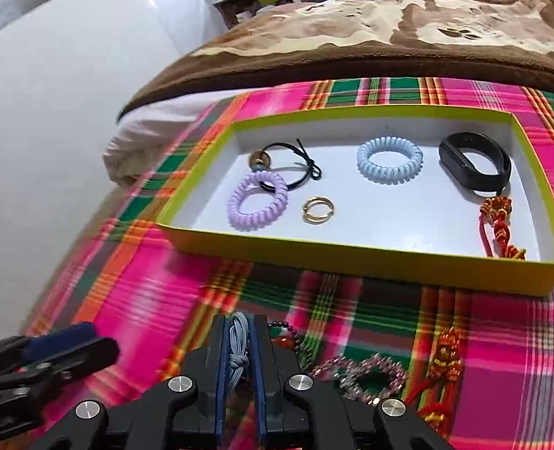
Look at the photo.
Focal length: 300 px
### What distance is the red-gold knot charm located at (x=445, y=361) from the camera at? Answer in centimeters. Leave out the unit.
11.8

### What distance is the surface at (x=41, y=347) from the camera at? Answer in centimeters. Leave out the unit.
14.5

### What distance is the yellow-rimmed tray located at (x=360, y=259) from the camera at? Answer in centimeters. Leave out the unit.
15.6

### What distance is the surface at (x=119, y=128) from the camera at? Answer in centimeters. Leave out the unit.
69.1

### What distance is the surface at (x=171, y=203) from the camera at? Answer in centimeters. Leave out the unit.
23.5

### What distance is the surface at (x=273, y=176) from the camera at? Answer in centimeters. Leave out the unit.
24.0

